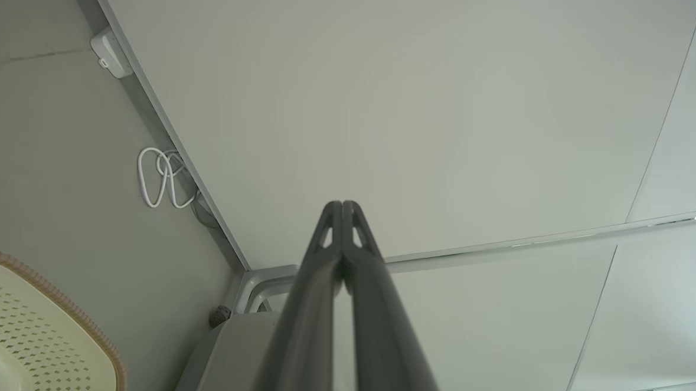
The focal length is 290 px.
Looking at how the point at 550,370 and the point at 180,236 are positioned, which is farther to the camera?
the point at 550,370

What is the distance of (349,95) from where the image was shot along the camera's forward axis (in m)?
0.646

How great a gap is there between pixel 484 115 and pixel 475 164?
12.8cm

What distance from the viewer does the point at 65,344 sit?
0.369m

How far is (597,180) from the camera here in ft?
2.434

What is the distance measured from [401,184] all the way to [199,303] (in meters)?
0.654

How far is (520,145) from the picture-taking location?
27.50 inches

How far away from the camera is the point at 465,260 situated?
89.7 centimetres

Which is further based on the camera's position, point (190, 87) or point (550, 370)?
point (550, 370)

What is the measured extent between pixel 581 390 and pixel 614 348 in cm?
33.2

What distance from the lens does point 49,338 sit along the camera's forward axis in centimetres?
36.3

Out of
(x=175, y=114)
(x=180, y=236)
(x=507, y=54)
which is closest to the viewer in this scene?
(x=507, y=54)

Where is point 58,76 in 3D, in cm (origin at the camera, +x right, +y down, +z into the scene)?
(-54.5, -22.3, 51.4)

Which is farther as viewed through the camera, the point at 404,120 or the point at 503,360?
the point at 503,360

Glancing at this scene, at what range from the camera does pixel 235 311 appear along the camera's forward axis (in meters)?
0.875

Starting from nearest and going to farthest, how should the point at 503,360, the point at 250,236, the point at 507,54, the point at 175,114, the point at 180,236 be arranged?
the point at 507,54
the point at 175,114
the point at 180,236
the point at 250,236
the point at 503,360

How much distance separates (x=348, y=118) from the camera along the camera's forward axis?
67.6cm

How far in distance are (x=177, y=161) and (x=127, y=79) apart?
0.761 feet

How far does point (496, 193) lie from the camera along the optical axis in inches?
30.66

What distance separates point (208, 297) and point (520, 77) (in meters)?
0.993

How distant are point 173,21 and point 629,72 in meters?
0.974

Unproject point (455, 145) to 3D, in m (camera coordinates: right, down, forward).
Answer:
(0.265, -0.124, 0.706)

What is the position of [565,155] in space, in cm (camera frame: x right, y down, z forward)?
(54.4, -10.1, 70.5)
